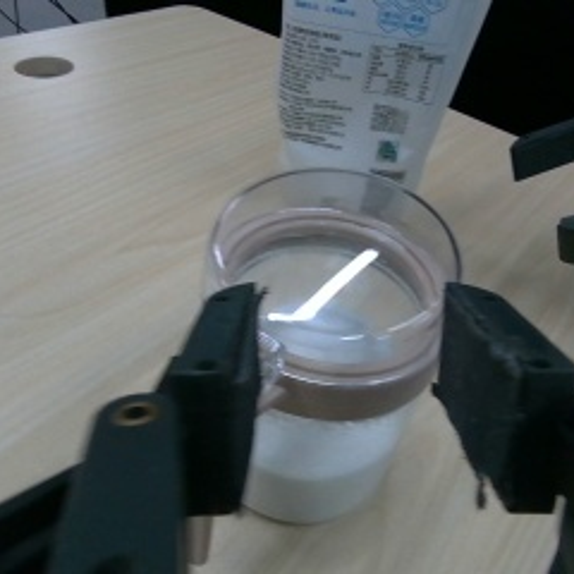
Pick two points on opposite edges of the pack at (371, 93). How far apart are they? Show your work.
Actual size ≈ 9.8 cm
Endpoints: (278, 93), (453, 93)
Size in the image = 453 - 278 = 175 px
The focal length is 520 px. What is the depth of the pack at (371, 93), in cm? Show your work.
Distance from the camera = focal length * actual size / size in the image = 520 * 9.8 / 175 = 29.1 cm
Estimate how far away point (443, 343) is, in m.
0.104
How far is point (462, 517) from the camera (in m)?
0.214
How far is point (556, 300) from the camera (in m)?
0.323
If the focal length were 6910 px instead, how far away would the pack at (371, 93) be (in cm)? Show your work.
Distance from the camera = focal length * actual size / size in the image = 6910 * 9.8 / 175 = 387.0 cm
